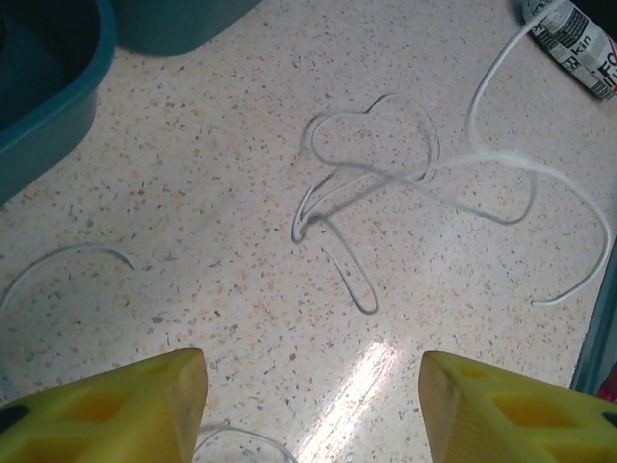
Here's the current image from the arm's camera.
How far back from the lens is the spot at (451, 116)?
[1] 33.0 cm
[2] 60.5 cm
1
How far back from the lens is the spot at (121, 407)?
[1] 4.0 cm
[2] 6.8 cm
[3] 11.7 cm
2
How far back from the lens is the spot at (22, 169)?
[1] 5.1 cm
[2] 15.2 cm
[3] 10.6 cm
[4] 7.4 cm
2
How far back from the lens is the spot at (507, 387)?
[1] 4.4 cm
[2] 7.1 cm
2
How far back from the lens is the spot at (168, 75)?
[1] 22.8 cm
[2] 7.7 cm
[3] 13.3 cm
1
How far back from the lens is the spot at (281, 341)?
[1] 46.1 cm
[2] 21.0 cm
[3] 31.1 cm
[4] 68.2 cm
2
